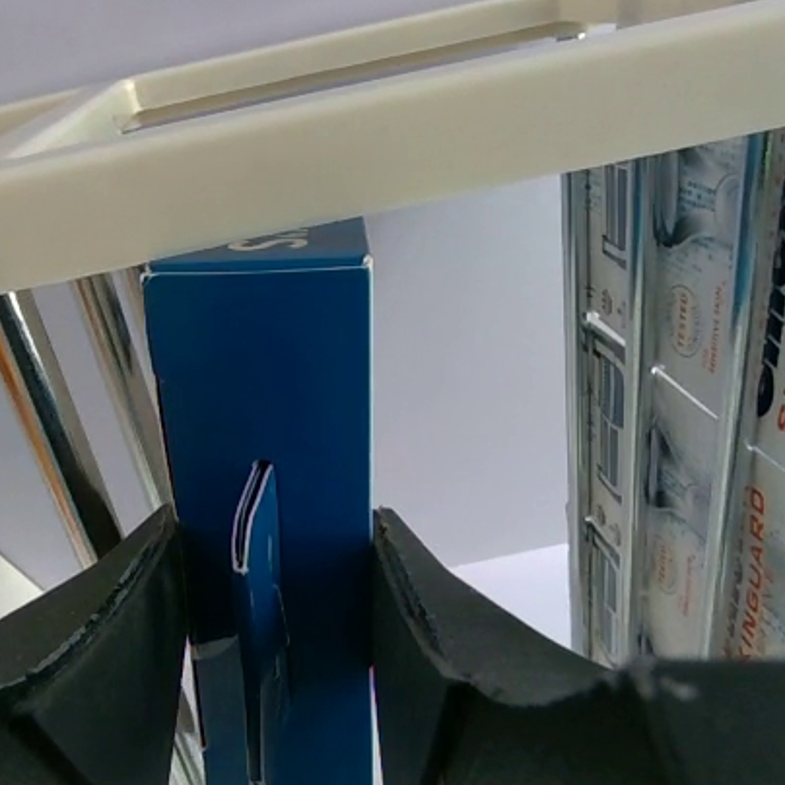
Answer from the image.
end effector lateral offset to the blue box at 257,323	Left: 0.3 cm
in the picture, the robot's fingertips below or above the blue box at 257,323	Below
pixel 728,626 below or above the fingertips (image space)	Below
